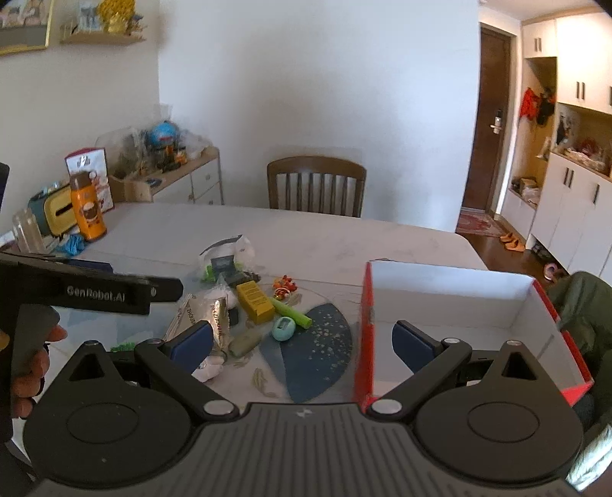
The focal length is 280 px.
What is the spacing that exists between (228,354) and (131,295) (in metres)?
0.257

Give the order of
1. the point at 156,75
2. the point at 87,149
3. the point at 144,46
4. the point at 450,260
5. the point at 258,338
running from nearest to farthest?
the point at 258,338
the point at 450,260
the point at 87,149
the point at 144,46
the point at 156,75

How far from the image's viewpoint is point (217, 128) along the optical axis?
1323mm

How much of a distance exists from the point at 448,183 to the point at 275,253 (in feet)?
3.658

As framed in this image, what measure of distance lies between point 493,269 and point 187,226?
214.9 cm

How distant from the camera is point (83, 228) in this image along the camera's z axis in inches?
23.85

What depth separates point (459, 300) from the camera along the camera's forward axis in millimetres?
379

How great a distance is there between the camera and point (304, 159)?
4.069 ft

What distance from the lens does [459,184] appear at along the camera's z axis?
1.278 metres

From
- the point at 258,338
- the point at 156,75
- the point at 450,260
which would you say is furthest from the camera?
the point at 156,75

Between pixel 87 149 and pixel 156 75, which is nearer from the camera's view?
pixel 87 149

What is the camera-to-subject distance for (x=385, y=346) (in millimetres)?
378

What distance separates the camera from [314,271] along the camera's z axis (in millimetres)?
544

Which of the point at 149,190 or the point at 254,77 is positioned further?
the point at 254,77

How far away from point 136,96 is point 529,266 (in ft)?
9.857

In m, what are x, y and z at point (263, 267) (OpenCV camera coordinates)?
(-0.077, 0.024, 0.553)

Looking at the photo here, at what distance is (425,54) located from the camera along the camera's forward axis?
984 mm

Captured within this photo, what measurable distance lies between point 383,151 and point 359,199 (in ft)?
0.906

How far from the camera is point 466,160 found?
121.0 cm

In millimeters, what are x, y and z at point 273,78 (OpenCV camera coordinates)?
(-140, -831, 1161)

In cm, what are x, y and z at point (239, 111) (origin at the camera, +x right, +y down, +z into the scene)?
(-31.7, -70.8, 126.7)

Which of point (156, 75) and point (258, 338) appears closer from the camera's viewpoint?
point (258, 338)

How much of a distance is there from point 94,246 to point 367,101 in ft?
4.017
